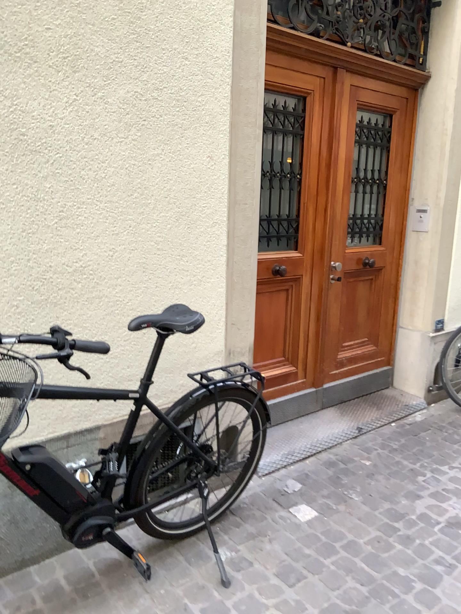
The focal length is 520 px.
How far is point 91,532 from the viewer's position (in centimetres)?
178

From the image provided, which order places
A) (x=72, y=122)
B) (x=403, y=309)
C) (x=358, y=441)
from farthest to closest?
(x=403, y=309)
(x=358, y=441)
(x=72, y=122)

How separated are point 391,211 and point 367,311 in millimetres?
718

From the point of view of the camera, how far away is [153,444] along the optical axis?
6.49 feet

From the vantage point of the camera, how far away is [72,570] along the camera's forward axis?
1967 mm

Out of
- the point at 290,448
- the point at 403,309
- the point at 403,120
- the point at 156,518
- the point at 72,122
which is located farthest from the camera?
the point at 403,309

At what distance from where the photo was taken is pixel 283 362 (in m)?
3.18

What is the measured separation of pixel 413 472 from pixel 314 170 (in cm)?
178

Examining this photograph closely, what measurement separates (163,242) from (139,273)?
17 cm

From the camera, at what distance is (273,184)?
290cm

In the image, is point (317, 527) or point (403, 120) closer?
point (317, 527)

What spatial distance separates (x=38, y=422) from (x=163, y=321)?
67cm

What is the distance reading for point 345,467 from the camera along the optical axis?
2805mm

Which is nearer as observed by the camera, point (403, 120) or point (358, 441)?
point (358, 441)

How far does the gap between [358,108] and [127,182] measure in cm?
184

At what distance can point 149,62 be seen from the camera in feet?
6.39

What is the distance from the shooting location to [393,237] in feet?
11.9

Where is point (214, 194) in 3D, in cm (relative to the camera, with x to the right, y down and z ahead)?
(-8, -49, 226)

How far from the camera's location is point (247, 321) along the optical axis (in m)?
2.51

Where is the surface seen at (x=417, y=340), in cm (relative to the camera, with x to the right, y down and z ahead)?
(131, 25, 362)

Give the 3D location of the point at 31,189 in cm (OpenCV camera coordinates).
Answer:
(-69, -40, 176)

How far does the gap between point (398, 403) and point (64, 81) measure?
290cm

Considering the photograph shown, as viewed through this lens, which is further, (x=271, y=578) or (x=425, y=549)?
(x=425, y=549)
